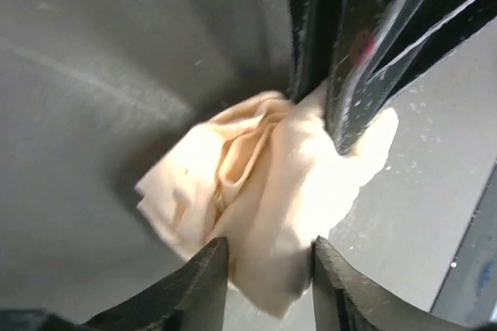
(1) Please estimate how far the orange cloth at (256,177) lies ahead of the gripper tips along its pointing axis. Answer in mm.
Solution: Roughly 17 millimetres.
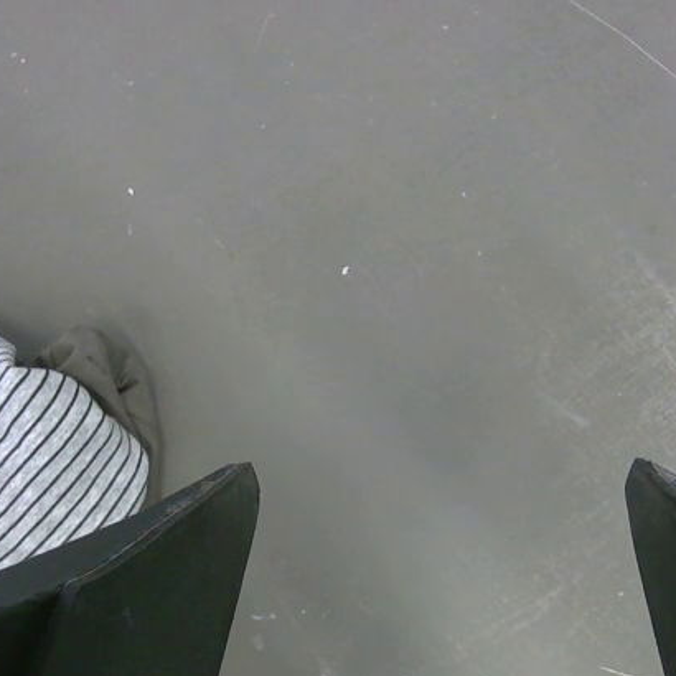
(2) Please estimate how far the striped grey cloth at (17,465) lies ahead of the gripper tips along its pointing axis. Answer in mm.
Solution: Roughly 50 millimetres.
